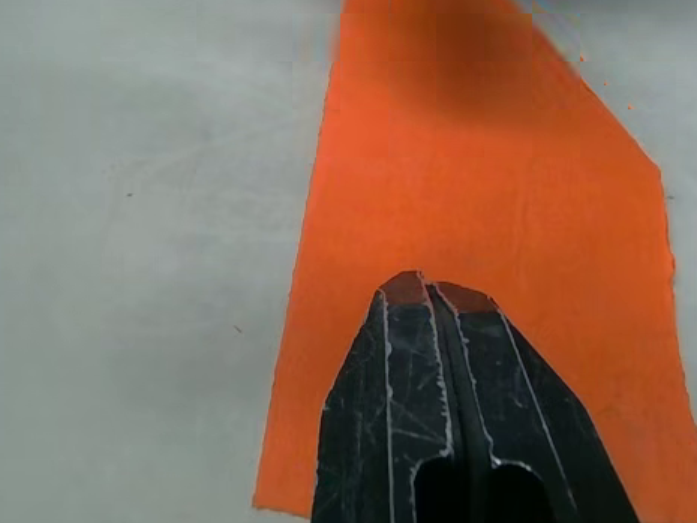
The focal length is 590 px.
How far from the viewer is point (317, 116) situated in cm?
11.8

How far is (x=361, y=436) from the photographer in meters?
0.066

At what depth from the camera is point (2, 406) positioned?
8.8 centimetres

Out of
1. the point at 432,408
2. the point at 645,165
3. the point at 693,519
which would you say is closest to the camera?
the point at 432,408

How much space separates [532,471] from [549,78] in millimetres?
91

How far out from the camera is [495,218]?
11.1 cm

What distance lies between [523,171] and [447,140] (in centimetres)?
1.6

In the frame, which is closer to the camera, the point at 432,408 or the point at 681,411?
the point at 432,408

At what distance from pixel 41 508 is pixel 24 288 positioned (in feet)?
0.108

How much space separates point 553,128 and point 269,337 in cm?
7.1

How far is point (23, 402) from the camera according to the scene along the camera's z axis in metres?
0.089

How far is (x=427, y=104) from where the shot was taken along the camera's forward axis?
0.118 m

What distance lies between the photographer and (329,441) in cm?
7.1

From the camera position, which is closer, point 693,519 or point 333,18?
point 693,519

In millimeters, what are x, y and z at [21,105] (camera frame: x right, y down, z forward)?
(-59, -28, 108)

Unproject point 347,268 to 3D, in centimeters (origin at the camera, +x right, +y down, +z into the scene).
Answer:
(0.0, 0.1, 10.5)

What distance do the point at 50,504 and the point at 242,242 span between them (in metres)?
0.048

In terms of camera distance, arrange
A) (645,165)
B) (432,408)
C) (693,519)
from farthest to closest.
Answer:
(645,165), (693,519), (432,408)

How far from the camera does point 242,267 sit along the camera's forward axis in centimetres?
10.5

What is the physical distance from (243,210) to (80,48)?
0.151ft

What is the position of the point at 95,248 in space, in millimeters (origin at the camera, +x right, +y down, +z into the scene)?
(-42, -2, 101)

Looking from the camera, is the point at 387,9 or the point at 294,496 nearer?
the point at 294,496

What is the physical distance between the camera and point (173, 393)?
94 millimetres
